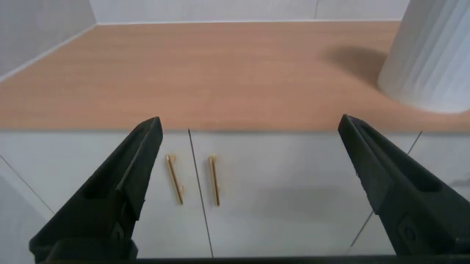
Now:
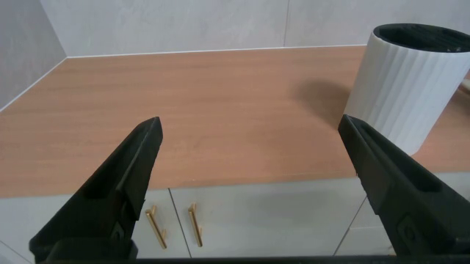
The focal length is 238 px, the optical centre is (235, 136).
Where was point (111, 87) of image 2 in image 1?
[137, 48]
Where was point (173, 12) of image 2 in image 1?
out of view
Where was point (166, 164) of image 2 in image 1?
[188, 108]
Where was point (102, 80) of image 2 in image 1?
[129, 42]
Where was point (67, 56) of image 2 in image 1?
[97, 22]
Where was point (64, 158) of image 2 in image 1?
[87, 100]
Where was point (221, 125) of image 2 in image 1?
[246, 79]
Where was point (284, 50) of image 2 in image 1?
[314, 22]
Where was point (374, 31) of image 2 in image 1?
out of view
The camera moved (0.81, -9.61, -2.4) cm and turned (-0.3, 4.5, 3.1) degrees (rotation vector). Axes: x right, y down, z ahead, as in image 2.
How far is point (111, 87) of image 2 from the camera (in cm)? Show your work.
In image 1: (137, 48)
Lens distortion: small
Without the rotation = (137, 48) rotated by (0.3, -4.5, -3.1) degrees = (109, 49)
Parallax in y = 49 − 87 = -38 px
Pixels from centre = 49 − 136 = -87 px
Depth = (focal length × move down − pixels from centre × move ahead) ÷ parallax = (238 × (-9.61) − (-87) × (-2.4)) ÷ (-38) = (-2287.18 − 208.8) ÷ (-38) = -2495.98 ÷ (-38) = 65.7 cm
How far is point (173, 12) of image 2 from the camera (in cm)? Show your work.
In image 1: out of view, so can't triangulate
Depth by eye ≈ 75.3 cm
